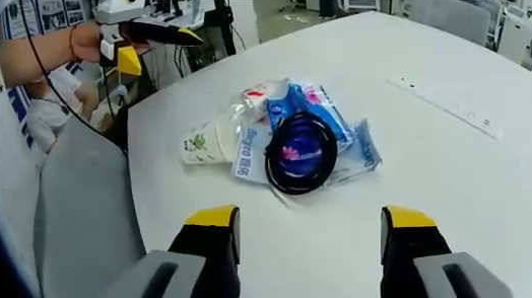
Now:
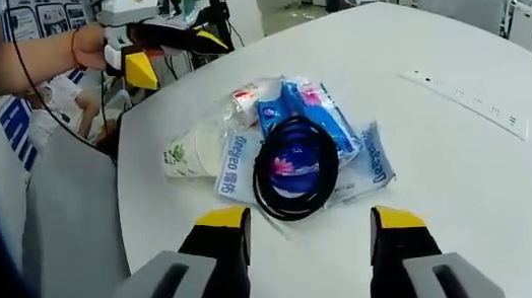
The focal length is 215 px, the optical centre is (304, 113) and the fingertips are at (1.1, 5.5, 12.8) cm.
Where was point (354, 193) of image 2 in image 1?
[349, 174]
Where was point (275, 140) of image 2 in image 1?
[283, 132]
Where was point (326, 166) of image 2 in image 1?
[327, 153]
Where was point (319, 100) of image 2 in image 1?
[319, 100]
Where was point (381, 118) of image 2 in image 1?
[370, 116]
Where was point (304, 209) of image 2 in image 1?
[307, 186]
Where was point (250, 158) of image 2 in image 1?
[260, 147]
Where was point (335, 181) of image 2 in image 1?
[334, 165]
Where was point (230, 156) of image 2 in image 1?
[244, 145]
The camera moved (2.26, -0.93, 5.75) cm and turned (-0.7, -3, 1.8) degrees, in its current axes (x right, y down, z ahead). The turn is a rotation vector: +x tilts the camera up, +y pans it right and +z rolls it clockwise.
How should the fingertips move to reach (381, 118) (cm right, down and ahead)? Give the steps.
Same point in image 1: (370, 116)
Lens distortion: small
Corrected for the turn = (370, 116) rotated by (0.7, 3, -1.8) degrees = (383, 111)
Shift in y = 111 − 118 = -7 px, too small to triangulate
Estimated depth ≈ 31.2 cm
Right of the camera ≈ 11.6 cm
Down from the camera ≈ 0.6 cm
Offset = (right, down, depth) − fingertips = (11.6, 0.6, 31.2) − (1.1, 5.5, 12.8) = (10.5, -4.9, 18.4) cm
If I closed now, would that point be between the fingertips? no
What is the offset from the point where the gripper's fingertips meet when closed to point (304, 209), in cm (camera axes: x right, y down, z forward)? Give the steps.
Same point in image 1: (307, 186)
Lens distortion: too large to triangulate
Estimated depth ≈ 19.7 cm
Right of the camera ≈ -0.1 cm
Down from the camera ≈ 9.4 cm
Offset = (right, down, depth) − fingertips = (-0.1, 9.4, 19.7) − (1.1, 5.5, 12.8) = (-1.2, 3.9, 6.9) cm
If I closed now, would that point be between the fingertips? no
